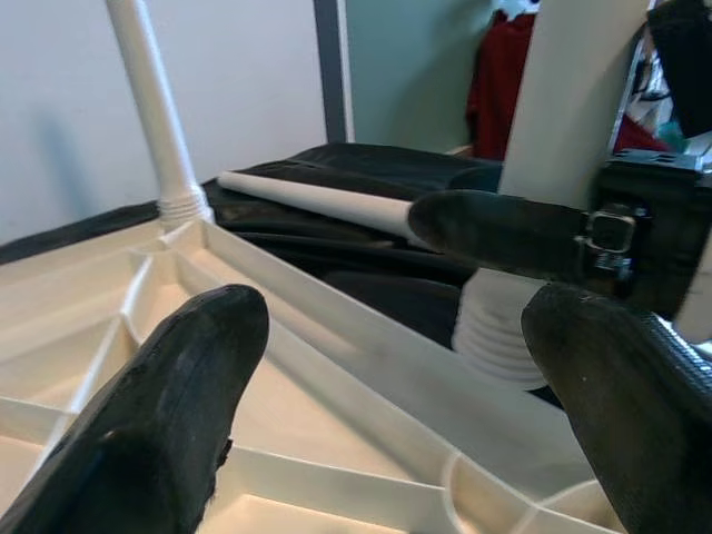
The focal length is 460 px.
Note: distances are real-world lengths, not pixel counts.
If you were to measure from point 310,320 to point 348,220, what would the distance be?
209 millimetres

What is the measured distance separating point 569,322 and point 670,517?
0.034m

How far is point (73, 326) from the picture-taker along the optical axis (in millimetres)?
322

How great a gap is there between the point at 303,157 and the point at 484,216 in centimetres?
71.4

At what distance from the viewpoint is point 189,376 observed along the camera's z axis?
67mm

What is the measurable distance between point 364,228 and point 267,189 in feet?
0.557

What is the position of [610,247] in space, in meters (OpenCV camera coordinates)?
(0.084, -0.007, 0.151)

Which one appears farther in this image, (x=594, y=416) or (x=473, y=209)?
(x=473, y=209)

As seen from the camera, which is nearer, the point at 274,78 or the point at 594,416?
the point at 594,416

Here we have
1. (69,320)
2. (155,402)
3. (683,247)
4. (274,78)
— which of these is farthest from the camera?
(274,78)

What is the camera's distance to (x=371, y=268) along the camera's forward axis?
0.416 m

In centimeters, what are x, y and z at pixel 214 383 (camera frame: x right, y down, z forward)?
(-2.5, 1.9, 7.4)

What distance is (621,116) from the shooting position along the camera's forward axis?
163 millimetres

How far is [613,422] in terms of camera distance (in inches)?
2.84

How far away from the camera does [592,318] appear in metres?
0.079

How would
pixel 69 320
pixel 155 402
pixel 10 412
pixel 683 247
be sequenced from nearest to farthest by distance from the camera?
pixel 155 402, pixel 683 247, pixel 10 412, pixel 69 320

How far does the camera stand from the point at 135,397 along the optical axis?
0.060 m

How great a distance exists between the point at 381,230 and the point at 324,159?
0.378 m

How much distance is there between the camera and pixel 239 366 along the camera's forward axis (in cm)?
8.6

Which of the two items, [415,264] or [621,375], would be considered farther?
[415,264]

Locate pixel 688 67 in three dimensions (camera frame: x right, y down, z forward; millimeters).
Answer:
(94, -58, 128)

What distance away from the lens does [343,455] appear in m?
0.218

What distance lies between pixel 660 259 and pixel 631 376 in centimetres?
10.2
